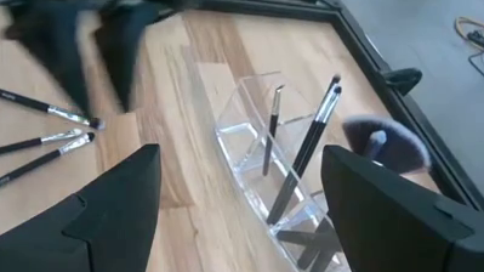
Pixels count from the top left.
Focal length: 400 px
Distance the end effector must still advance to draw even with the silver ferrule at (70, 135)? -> approximately 22.9 centimeters
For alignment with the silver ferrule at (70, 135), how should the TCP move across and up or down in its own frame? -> left 13.5 centimeters, then down 11.1 centimeters
